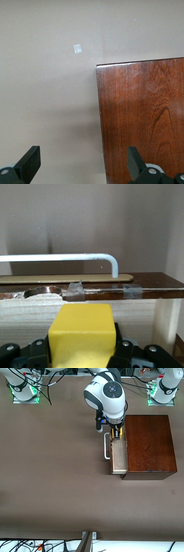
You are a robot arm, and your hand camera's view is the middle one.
Relative to the camera, the yellow block located at [80, 333] sits at a depth of 4.5 inches.
Relative to the camera, the white loop handle located at [52, 259] sits at a depth of 7.7 inches.
Relative to the camera, the pale wood tray located at [19, 314] sits at a depth of 9.8 inches.
Relative to the camera, the spot at [21, 234] sits at a depth of 13.0 inches.
Relative to the camera, the spot at [6, 257] sits at a depth of 7.7 inches.
